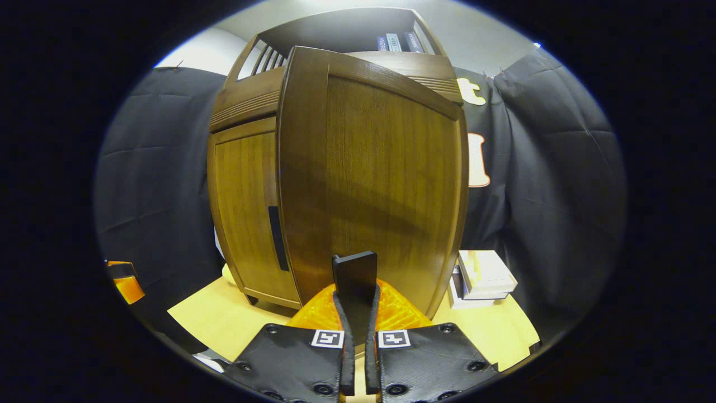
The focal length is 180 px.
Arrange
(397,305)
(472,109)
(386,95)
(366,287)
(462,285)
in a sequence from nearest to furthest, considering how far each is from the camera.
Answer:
1. (397,305)
2. (366,287)
3. (386,95)
4. (462,285)
5. (472,109)

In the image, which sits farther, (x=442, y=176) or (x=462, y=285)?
(x=462, y=285)

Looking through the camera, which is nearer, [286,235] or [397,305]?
[397,305]

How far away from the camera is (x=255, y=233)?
0.30 m

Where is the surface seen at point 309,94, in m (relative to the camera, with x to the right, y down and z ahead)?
(-0.038, -0.096, 0.107)

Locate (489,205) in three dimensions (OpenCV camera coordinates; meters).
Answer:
(0.642, -0.001, 0.721)

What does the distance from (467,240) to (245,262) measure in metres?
0.92

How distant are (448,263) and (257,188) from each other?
0.37 meters

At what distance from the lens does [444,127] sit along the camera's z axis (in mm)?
200

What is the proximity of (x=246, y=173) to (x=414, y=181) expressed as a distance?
0.28 metres

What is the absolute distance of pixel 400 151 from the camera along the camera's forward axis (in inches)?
6.88

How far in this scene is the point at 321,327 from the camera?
2.82 inches

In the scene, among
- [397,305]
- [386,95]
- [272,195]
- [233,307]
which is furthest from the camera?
[233,307]

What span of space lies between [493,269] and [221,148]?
31.48 inches

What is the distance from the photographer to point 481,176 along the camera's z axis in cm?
69.7

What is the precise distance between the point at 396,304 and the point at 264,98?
1.274 feet

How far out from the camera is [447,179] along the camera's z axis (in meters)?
0.22

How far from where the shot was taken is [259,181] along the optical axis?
0.908 feet

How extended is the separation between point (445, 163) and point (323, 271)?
0.21 meters

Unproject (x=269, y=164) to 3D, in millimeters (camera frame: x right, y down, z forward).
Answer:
(-151, -79, 267)

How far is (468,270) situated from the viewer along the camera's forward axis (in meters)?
0.45

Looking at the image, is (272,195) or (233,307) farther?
(233,307)

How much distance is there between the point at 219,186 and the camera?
29.2cm
